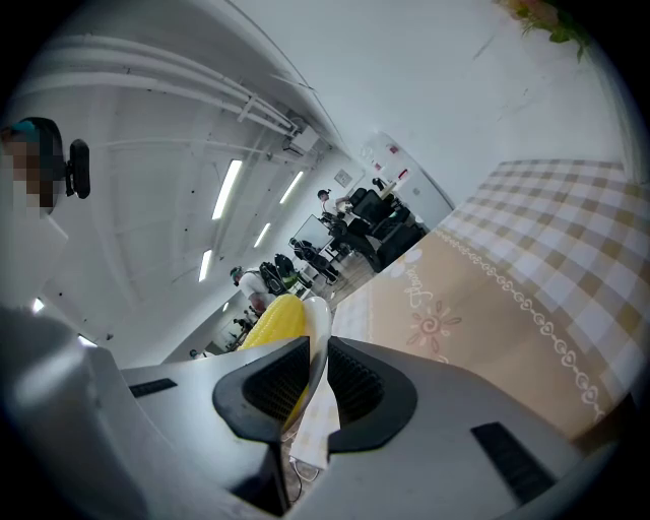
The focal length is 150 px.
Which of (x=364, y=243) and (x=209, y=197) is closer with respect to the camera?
(x=364, y=243)

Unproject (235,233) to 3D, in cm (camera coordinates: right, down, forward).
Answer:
(-276.3, -80.2, 440.7)

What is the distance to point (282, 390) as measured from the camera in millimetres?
70

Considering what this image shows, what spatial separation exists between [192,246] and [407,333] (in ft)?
15.056

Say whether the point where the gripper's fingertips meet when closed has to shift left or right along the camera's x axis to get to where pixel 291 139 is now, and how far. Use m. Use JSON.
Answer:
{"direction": "left", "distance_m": 0.637}

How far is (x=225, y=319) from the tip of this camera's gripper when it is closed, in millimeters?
5396

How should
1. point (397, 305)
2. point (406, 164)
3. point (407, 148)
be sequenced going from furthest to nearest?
point (406, 164) → point (407, 148) → point (397, 305)

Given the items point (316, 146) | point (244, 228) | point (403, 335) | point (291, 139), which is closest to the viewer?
point (403, 335)

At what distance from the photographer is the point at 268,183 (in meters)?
3.993

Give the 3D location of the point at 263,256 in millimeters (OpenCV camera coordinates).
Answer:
(-2104, -73, 5225)

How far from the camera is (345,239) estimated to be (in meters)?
1.464

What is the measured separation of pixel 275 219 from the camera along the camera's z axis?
16.455 ft

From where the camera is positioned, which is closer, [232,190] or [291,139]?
[291,139]

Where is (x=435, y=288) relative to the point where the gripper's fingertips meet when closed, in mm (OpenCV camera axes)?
(264, 17, 194)

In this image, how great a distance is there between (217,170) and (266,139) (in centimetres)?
120.5

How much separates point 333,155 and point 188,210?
14.790 ft

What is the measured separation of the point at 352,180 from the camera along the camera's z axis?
15.538 ft

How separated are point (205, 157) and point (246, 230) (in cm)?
300.9

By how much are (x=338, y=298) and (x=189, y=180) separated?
3.605 metres

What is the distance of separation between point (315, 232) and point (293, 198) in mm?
1631

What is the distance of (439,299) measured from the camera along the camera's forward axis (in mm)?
272

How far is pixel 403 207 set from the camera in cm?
198.7

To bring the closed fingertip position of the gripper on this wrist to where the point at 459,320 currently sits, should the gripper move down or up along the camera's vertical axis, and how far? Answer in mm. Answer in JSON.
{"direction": "down", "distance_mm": 54}

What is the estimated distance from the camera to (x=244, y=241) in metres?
4.927

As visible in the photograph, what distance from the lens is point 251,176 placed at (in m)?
3.227

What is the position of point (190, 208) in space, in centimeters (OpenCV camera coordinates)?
(-271.0, -102.1, 247.2)

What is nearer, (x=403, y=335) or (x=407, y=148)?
(x=403, y=335)
